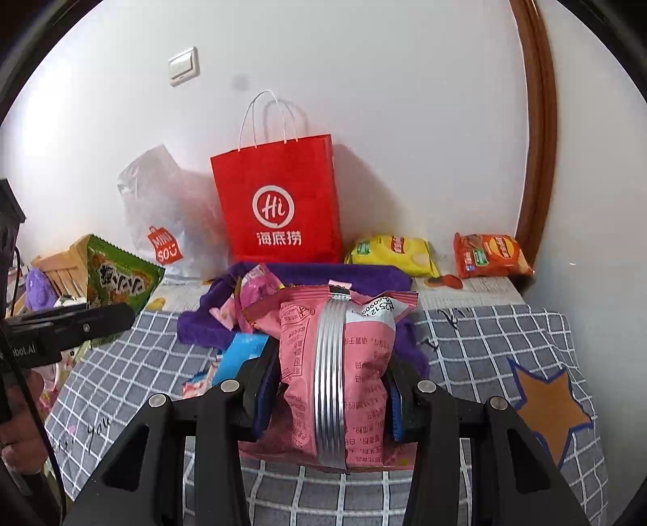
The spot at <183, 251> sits four hundred sixty-eight millimetres from the camera.
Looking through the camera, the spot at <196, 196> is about four hundred sixty-eight millimetres away.
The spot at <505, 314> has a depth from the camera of three hundred forty-six millimetres.
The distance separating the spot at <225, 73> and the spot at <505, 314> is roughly seven hundred twenty-seven millimetres.
